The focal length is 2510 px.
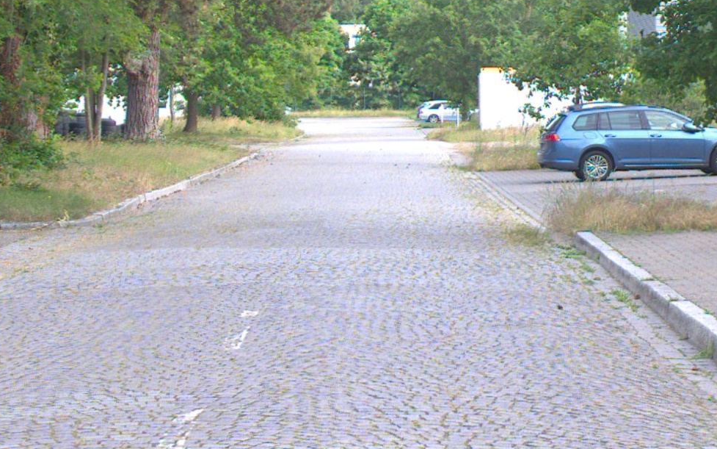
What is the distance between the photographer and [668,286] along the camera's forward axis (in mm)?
20202

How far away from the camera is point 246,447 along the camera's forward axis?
11221mm

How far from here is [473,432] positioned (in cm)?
1185

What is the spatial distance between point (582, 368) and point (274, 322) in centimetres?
322

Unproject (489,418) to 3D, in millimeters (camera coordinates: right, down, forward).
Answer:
(637, 936, 12280)

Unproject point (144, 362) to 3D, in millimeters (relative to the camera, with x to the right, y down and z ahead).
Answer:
(-1257, 807, 14875)

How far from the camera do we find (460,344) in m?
16.1

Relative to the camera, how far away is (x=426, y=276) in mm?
22339

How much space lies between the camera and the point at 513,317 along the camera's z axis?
18440 mm

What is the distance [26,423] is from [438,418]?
1.99 metres

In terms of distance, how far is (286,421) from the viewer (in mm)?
12011

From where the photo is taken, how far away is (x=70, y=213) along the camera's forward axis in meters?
33.4

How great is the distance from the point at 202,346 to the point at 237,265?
7555 millimetres

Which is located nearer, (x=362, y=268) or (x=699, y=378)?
(x=699, y=378)

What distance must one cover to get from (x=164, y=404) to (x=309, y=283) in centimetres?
847

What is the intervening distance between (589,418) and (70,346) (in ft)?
15.5

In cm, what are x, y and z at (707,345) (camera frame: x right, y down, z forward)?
(236, 81, 1701)

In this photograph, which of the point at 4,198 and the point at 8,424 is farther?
the point at 4,198

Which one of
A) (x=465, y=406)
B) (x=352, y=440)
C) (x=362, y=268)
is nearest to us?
(x=352, y=440)

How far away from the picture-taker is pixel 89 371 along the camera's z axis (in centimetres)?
1452

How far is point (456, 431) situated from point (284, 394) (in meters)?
1.37

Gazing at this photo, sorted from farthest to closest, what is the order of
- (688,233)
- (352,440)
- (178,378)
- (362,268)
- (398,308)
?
(688,233) > (362,268) > (398,308) > (178,378) > (352,440)
